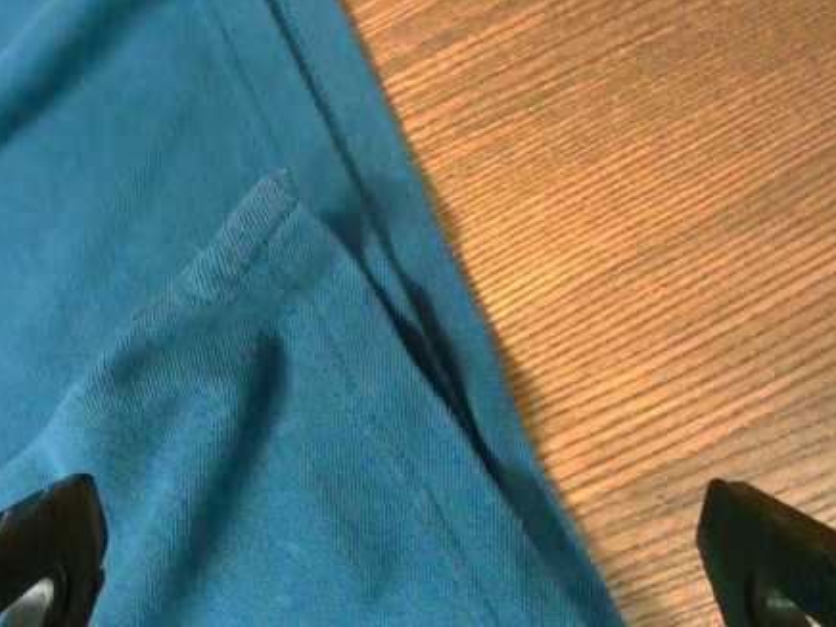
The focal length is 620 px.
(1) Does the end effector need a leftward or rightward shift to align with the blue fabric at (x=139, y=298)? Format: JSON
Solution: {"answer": "left"}
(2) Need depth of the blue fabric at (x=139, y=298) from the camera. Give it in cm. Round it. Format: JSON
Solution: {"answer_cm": 20}
